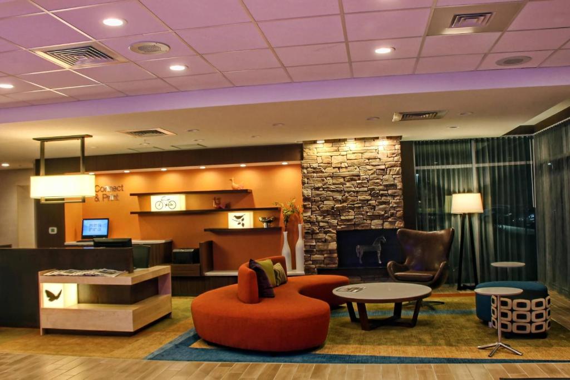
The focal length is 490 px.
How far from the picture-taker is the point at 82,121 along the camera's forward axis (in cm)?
610

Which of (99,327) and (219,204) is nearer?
(99,327)

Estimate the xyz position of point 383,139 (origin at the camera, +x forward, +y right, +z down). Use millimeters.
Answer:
(8492, 1704, -873)

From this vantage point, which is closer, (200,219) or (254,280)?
(254,280)

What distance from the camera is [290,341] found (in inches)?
188

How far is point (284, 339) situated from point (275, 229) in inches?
166

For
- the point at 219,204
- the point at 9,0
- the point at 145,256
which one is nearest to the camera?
the point at 9,0

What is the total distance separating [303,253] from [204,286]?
1.84 m

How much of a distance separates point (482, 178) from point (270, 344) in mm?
5598

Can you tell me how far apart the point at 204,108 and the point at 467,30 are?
115 inches

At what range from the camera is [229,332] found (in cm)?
502

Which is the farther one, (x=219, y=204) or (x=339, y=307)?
(x=219, y=204)

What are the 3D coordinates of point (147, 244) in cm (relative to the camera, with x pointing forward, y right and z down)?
(891, -248, 99)

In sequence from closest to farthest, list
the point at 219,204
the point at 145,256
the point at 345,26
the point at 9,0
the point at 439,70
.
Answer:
1. the point at 9,0
2. the point at 345,26
3. the point at 439,70
4. the point at 145,256
5. the point at 219,204

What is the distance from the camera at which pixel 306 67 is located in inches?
192

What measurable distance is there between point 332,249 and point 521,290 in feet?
13.8

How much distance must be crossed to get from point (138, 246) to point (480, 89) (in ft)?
15.5

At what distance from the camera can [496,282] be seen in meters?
5.65

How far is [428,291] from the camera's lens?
18.3 feet

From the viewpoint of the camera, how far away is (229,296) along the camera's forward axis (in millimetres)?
5703

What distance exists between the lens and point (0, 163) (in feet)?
35.5

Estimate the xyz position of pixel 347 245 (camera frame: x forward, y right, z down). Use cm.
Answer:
(892, 112, 101)

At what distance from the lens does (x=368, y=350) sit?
489 centimetres
